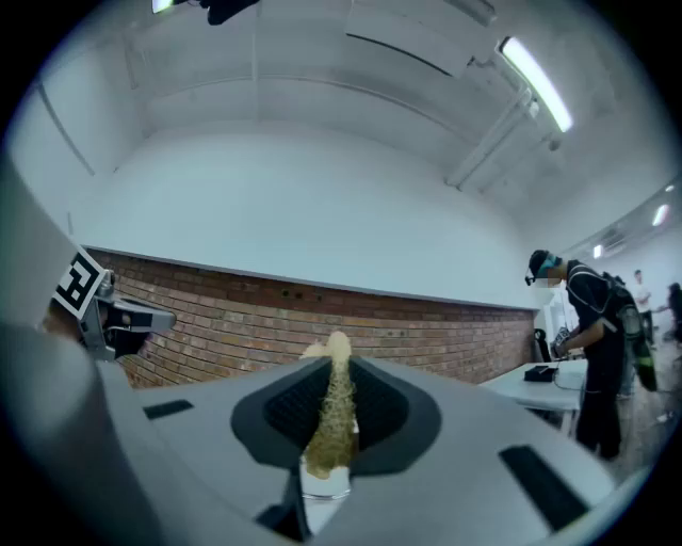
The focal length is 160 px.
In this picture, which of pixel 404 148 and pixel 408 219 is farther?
pixel 404 148

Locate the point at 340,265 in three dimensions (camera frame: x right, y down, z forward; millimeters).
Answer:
(-13, -53, 846)

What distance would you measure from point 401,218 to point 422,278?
459 mm

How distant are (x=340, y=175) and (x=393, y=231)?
1.896 ft

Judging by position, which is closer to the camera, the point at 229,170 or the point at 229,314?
the point at 229,314

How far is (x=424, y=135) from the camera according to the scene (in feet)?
4.24

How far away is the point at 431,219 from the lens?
1.17 m

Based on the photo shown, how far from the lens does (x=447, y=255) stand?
1087mm

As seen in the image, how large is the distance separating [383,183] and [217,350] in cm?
156.1

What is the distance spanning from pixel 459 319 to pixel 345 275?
101.7 cm

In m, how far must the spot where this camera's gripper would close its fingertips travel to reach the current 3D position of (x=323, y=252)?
0.77

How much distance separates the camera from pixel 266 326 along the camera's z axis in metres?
0.78

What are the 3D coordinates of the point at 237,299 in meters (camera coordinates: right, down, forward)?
(-0.577, 0.131, 0.782)

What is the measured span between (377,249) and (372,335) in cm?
51.1

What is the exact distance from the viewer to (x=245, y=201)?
0.83 m

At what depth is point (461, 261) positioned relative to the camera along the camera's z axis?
3.655 feet

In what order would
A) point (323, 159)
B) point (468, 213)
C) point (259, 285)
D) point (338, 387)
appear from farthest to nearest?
point (468, 213)
point (323, 159)
point (259, 285)
point (338, 387)

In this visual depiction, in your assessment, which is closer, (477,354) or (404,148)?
(477,354)

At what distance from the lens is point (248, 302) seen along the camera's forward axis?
795 mm

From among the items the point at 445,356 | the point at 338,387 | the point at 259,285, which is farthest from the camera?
the point at 445,356

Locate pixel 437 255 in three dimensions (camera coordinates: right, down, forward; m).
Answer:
(0.680, -0.142, 1.058)

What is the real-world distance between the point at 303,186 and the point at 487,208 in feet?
7.61

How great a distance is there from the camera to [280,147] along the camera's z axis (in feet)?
3.43

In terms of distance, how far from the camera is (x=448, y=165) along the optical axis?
5.118ft

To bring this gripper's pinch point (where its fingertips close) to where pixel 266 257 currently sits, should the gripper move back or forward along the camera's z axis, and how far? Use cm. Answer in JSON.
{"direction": "forward", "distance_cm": 65.7}

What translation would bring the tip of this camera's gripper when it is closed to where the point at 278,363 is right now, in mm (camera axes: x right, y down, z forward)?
(-322, 398, 626)

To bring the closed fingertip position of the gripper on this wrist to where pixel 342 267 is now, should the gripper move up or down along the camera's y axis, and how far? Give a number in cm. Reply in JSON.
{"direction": "up", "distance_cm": 9.5}
